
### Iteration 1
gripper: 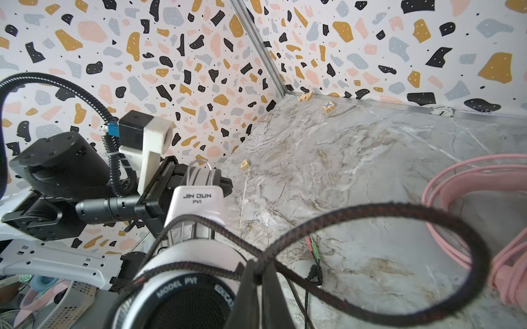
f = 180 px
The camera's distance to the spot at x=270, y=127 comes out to 73.4 centimeters.
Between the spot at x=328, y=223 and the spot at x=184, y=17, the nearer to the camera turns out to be the spot at x=328, y=223.
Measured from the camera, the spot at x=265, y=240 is 45.0 centimeters away.

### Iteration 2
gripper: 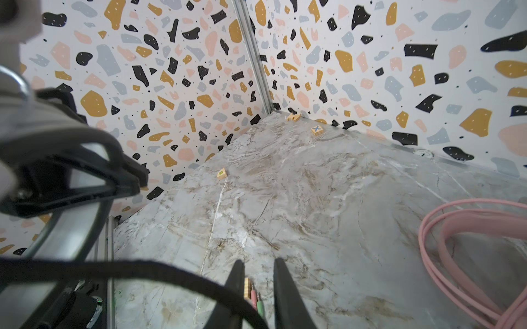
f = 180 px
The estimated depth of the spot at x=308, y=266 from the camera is 33.5 centimeters.
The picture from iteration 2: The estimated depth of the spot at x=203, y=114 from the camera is 71.1 centimeters.
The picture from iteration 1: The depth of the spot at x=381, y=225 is 33.7 centimeters.
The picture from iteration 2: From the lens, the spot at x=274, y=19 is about 58.1 centimeters away.
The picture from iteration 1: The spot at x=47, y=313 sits 62.3 centimeters from the camera.
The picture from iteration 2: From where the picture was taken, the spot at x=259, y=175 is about 54.6 centimeters away.
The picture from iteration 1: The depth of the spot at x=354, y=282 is 31.0 centimeters.
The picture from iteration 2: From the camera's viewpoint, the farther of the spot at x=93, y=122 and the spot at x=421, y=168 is the spot at x=93, y=122.
